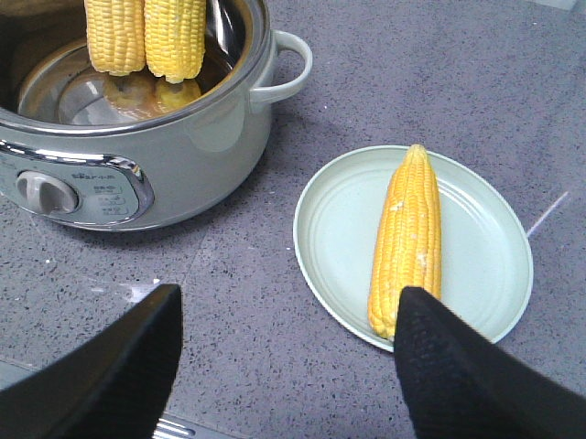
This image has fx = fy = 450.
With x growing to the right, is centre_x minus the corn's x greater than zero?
No.
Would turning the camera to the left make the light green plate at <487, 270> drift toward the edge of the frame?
Yes.
